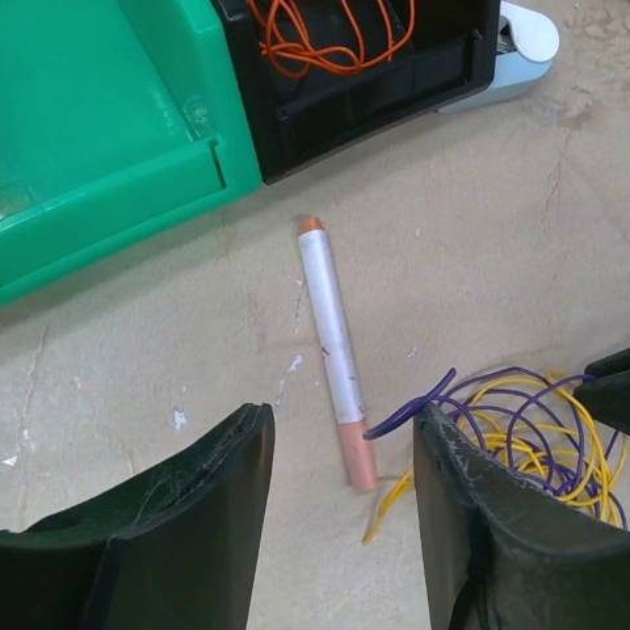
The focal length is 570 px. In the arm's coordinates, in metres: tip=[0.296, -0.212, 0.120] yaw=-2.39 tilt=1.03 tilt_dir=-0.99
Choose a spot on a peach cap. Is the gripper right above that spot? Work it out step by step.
Peach cap: at (357, 456)
Spot straight below the gripper: (285, 417)
Error right in the picture ≈ 0.032 m
Error up in the picture ≈ -0.017 m
Picture right, in the arm's axes = (cos(yaw), sin(yaw)) = (cos(-2.39), sin(-2.39)) = (-0.731, -0.683)
Picture up, in the arm's axes = (-sin(yaw), cos(yaw)) = (0.683, -0.731)
Move = error right × picture right + error up × picture up = 0.032 × (-0.731, -0.683) + (-0.017) × (0.683, -0.731) = (-0.035, -0.009) m
Target = tip + move = (0.296, -0.212) + (-0.035, -0.009) = (0.261, -0.221) m
Length of the move = √((-0.035)² + (-0.009)²) = 0.036 m
Lined up (within 0.02 m)? 0.036 ≥ 0.02, so no
